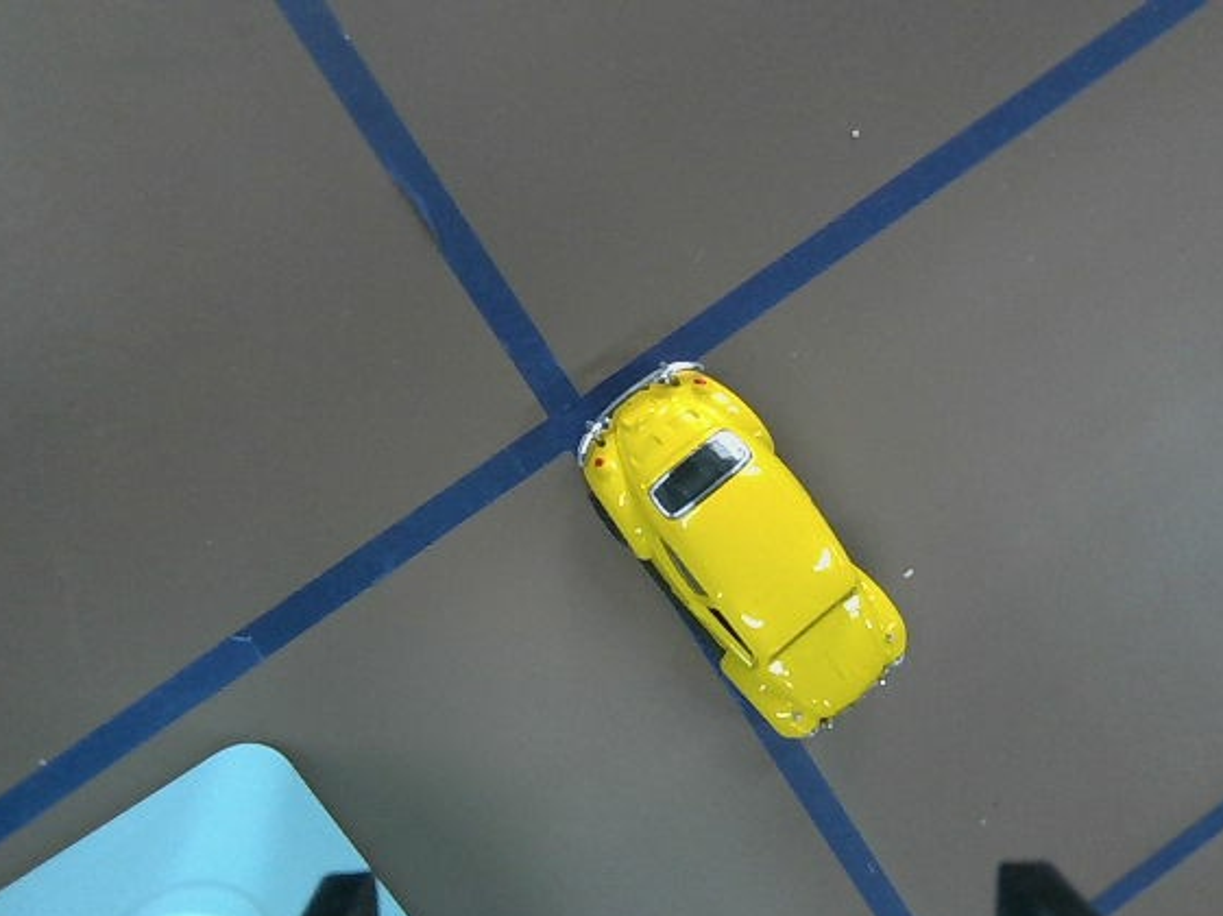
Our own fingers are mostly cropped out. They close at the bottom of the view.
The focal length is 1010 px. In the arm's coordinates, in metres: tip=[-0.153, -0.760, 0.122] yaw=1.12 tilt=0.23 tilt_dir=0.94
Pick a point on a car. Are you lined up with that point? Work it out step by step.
Car: pixel (692, 485)
Spot straight below the gripper: (551, 669)
Error right in the picture ≈ 0.030 m
Error up in the picture ≈ 0.053 m
Picture right, in the arm's axes = (cos(yaw), sin(yaw)) = (cos(1.12), sin(1.12)) = (0.436, 0.900)
Picture up, in the arm's axes = (-sin(yaw), cos(yaw)) = (-0.900, 0.436)
Move = error right × picture right + error up × picture up = 0.030 × (0.436, 0.900) + 0.053 × (-0.900, 0.436) = (-0.035, 0.050) m
Goal = tip + move = (-0.153, -0.760) + (-0.035, 0.050) = (-0.188, -0.710) m
Distance to move = √((-0.035)² + 0.050²) = 0.061 m
Lined up (within 0.02 m)? 0.061 ≥ 0.02, so no
